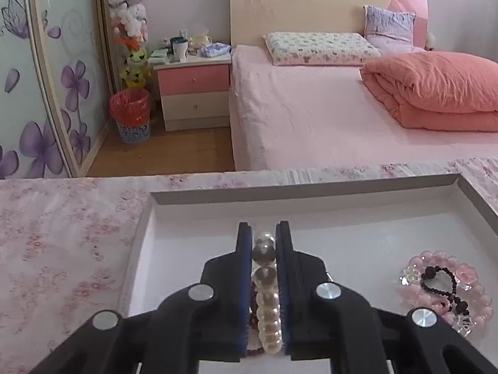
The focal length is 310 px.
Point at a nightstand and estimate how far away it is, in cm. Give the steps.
Pixel: (193, 86)
Edge pixels: (191, 55), (197, 128)
Apparent span = √((197 - 191)² + (128 - 55)²) = 73 px
Physical span ≈ 45.7 cm
Depth = focal length · physical span / apparent span = 310 · 45.7 / 73 = 194.1 cm
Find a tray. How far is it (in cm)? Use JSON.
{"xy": [364, 228], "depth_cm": 27.5}
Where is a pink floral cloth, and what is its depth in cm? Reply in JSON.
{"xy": [24, 265], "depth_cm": 21.8}
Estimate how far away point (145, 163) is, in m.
1.645
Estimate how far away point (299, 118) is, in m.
1.154
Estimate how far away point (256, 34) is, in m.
1.954
